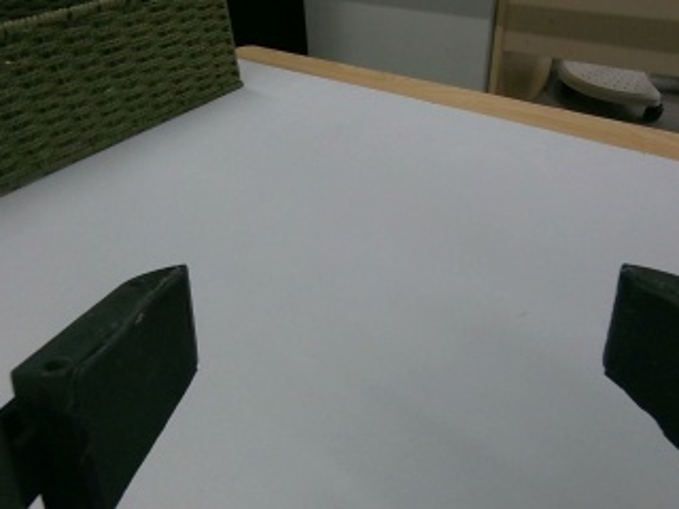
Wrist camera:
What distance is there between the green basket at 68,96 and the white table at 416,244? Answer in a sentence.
It comes to 13.2 inches.
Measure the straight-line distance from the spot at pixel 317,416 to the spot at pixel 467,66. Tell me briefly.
Looks like 59.1 inches.
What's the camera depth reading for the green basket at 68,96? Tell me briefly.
Depth: 16.2 inches.
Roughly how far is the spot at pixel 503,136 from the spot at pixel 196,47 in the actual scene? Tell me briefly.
Around 12.8 inches, point to point.
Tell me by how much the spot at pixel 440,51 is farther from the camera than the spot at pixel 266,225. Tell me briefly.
Close to 45.9 inches.
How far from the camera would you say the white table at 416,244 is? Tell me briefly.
Roughly 12.1 inches from the viewpoint.
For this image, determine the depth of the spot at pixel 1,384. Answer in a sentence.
It's about 9.9 inches away.
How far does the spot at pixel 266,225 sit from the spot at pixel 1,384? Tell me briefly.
Roughly 7.0 inches.
